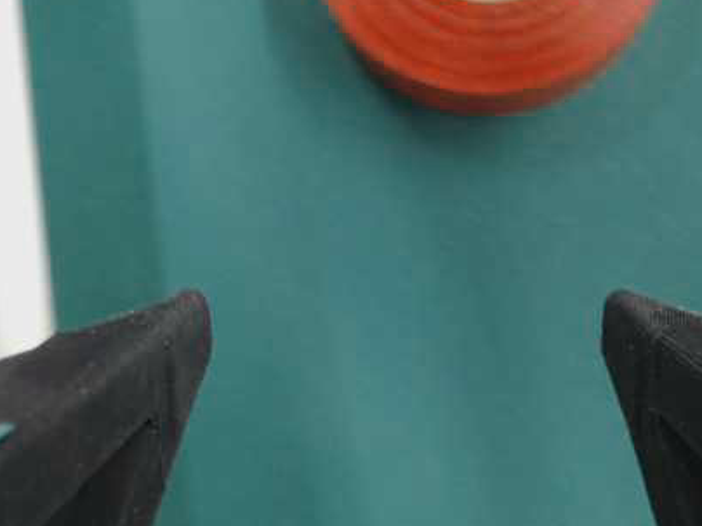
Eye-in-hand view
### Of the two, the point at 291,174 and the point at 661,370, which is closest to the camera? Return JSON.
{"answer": "point at 661,370"}

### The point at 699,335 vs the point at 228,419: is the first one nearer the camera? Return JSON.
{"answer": true}

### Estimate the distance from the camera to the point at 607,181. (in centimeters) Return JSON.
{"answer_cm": 23.3}

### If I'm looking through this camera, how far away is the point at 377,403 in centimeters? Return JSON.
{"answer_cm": 23.1}

